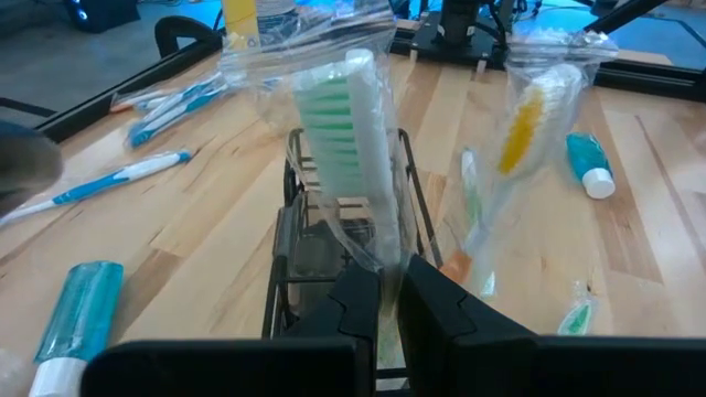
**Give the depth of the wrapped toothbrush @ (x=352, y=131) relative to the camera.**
About 6.8 centimetres

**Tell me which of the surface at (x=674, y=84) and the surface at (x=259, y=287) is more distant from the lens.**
The surface at (x=674, y=84)

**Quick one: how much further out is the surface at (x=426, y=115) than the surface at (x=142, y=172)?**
About 10.6 centimetres

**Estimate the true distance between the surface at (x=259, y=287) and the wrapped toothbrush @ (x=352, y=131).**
About 21.7 centimetres

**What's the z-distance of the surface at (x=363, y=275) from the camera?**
About 8.5 centimetres

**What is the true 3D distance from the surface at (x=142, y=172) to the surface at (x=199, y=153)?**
About 5.6 centimetres

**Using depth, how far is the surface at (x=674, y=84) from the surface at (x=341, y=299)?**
About 64.5 centimetres

